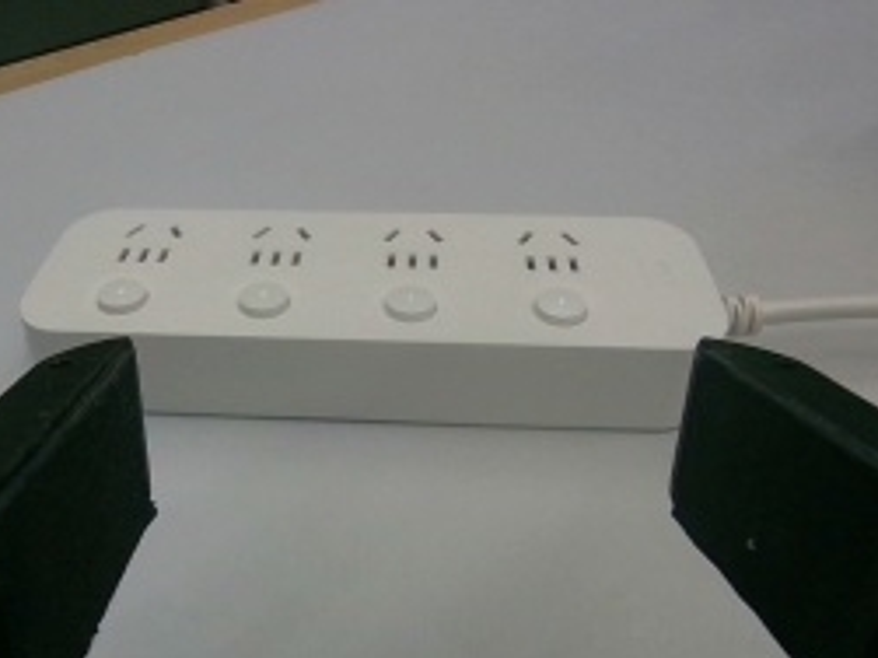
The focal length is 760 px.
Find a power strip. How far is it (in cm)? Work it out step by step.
Pixel: (341, 316)
Endpoints: (22, 307), (721, 325)
Span in pixels = √((721 − 22)² + (325 − 307)²) = 699 px
Physical span ≈ 19.7 cm
Distance = focal length × physical span / span in pixels = 760 × 19.7 / 699 = 21.4 cm
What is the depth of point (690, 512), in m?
0.104
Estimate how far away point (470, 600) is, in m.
0.180
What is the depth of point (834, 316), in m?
0.228
